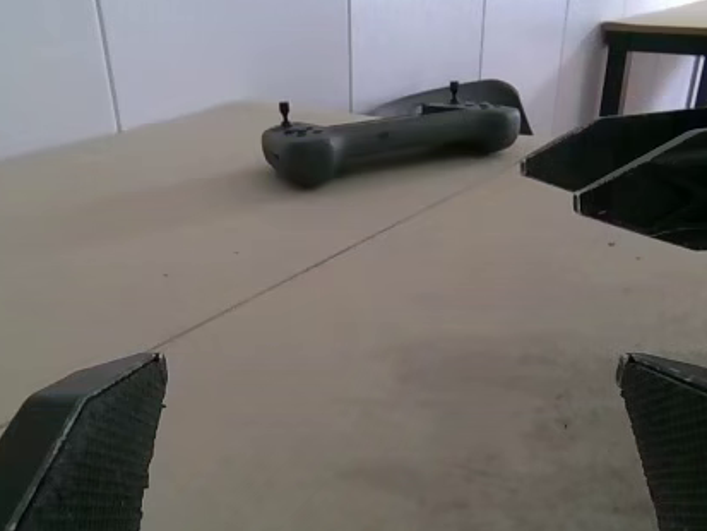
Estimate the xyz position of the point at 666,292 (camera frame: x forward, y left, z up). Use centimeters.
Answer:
(32.4, -14.9, -1.3)

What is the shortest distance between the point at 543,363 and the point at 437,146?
0.31 metres

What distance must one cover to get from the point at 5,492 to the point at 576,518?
0.556 feet

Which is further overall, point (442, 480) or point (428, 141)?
point (428, 141)

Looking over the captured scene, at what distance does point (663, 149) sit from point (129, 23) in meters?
0.61

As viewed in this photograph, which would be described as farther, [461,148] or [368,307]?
[461,148]

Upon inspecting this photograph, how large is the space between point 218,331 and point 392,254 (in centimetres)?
11.7

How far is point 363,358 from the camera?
0.27 m

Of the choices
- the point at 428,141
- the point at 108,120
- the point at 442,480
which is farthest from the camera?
the point at 108,120

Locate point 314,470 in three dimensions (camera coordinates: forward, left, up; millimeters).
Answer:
(209, 12, -65)

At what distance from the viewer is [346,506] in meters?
0.20

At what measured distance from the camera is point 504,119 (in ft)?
1.82

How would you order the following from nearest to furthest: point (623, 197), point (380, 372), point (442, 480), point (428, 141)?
point (623, 197) → point (442, 480) → point (380, 372) → point (428, 141)

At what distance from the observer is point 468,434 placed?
0.22m

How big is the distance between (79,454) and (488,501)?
152mm

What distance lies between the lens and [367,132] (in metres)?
0.50

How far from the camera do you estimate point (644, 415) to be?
9.7cm

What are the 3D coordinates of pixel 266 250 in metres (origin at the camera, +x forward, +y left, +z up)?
(0.378, 0.049, 0.007)

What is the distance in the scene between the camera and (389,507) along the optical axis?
0.637 ft

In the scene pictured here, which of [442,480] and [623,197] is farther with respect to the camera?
[442,480]

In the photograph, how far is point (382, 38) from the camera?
0.94m

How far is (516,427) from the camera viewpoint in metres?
0.23

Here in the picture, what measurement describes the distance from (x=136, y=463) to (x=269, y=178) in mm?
436
